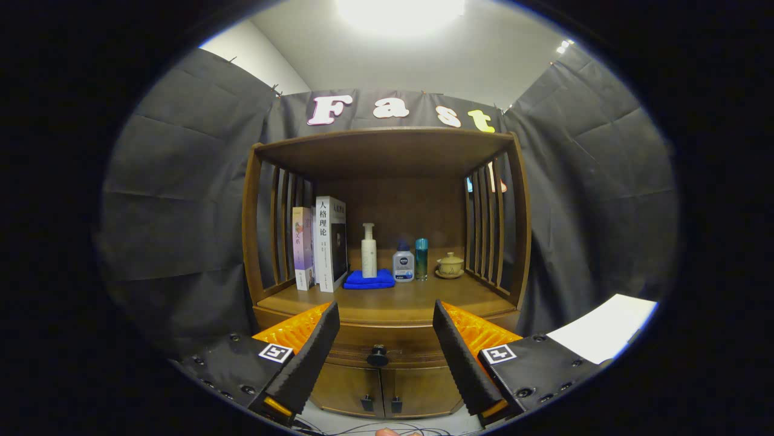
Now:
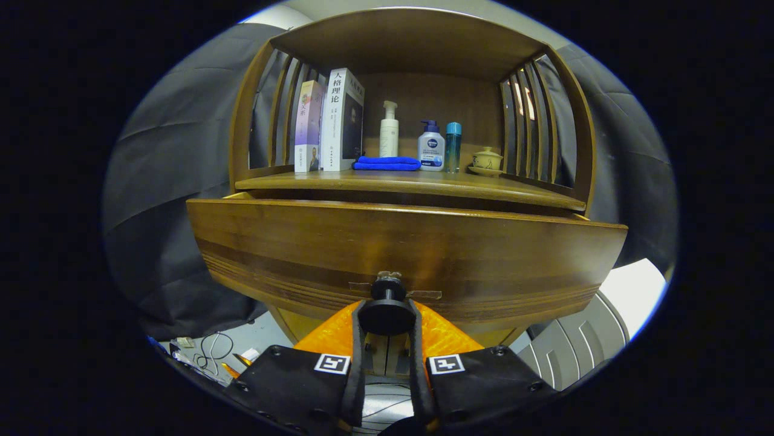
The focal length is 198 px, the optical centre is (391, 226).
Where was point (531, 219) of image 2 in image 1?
hidden
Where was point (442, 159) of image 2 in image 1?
[412, 272]
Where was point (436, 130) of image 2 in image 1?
[406, 248]
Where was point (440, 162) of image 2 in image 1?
[411, 275]
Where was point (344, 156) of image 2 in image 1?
[335, 278]
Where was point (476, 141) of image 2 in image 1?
[443, 241]
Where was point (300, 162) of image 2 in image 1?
[301, 283]
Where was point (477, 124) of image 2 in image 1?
[443, 223]
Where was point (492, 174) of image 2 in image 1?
[455, 277]
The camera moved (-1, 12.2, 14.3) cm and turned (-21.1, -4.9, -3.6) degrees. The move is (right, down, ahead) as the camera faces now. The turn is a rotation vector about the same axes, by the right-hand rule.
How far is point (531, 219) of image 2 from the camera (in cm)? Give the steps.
Match in image 1: hidden, so can't triangulate
Depth ≈ 12.1 cm
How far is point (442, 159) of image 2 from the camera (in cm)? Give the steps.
Match in image 1: (412, 272)
Lens distortion: too large to triangulate
Depth ≈ 41.7 cm
